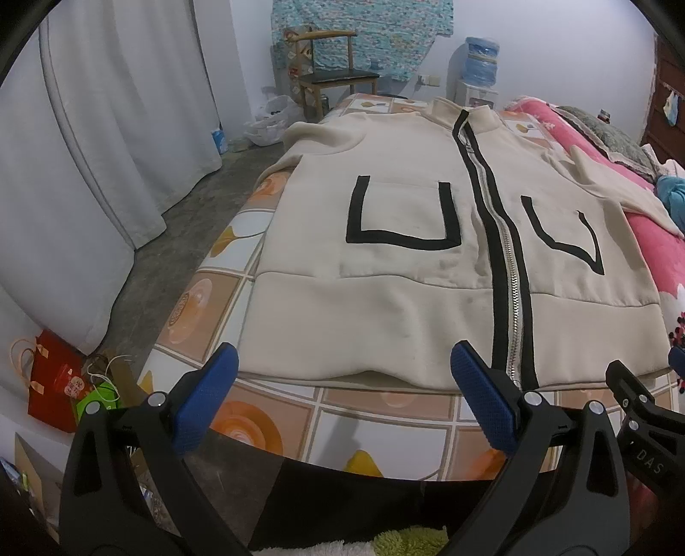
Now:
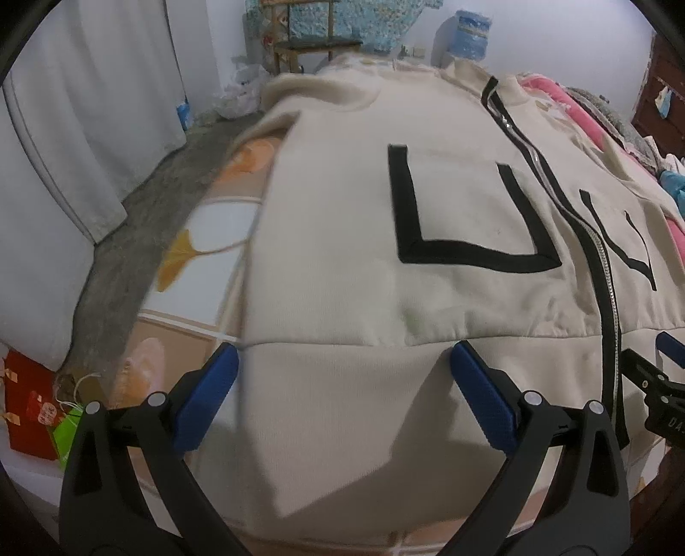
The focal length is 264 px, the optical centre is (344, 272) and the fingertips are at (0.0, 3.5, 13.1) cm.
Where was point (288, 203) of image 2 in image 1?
[288, 212]
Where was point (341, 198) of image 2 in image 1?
[319, 210]
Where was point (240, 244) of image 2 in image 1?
[261, 233]
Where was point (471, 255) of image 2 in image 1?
[389, 238]
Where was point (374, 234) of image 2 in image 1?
[334, 228]
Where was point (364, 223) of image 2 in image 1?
[329, 223]
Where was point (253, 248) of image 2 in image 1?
[267, 234]
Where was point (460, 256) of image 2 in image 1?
[382, 239]
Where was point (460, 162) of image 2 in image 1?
[406, 184]
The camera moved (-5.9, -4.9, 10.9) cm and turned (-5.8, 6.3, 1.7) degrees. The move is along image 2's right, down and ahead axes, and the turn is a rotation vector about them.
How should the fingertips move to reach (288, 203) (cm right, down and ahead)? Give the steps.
In image 1: (288, 212)
Lens distortion: small
Corrected for the turn = (288, 212) rotated by (5.8, -6.3, -1.7) degrees = (252, 183)
Shift in x = 252 - 288 = -36 px
Pixels from centre = 252 - 344 = -92 px
Depth = (focal length × move right - pixels from centre × move ahead) / shift = (264 × (-5.9) - (-92) × 10.9) / (-36) = (-1557.6 - (-1002.8)) / (-36) = -554.8 / (-36) = 15.4 cm
Right of the camera ≈ -3.4 cm
Down from the camera ≈ -4.2 cm
From the fingertips = (right, down, depth) - fingertips = (-3.4, -4.2, 15.4) - (0.0, 3.5, 13.1) = (-3.4, -7.7, 2.3) cm
Would closing now pinch that exact spot? no
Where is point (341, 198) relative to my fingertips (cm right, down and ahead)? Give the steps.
In image 1: (319, 210)
Lens distortion: small
Corrected for the turn = (319, 210) rotated by (5.8, -6.3, -1.7) degrees = (286, 181)
Shift in x = 286 - 341 = -55 px
Pixels from centre = 286 - 344 = -58 px
Depth = (focal length × move right - pixels from centre × move ahead) / shift = (264 × (-5.9) - (-58) × 10.9) / (-55) = (-1557.6 - (-632.2)) / (-55) = -925.4 / (-55) = 16.8 cm
Right of the camera ≈ -0.2 cm
Down from the camera ≈ -4.9 cm
From the fingertips = (right, down, depth) - fingertips = (-0.2, -4.9, 16.8) - (0.0, 3.5, 13.1) = (-0.2, -8.4, 3.7) cm
Would closing now pinch that exact spot? no
